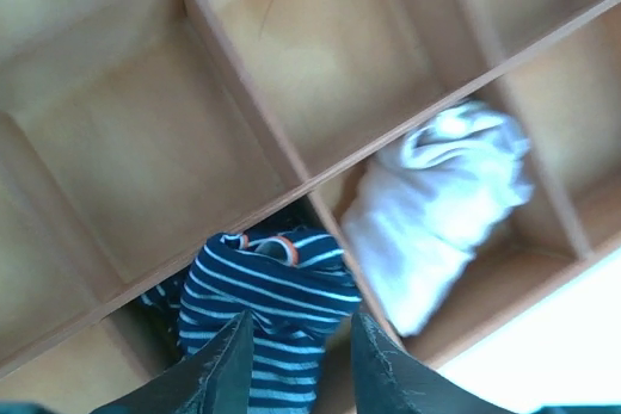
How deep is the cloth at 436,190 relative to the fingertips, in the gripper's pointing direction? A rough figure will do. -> 3 in
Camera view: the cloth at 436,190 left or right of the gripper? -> right
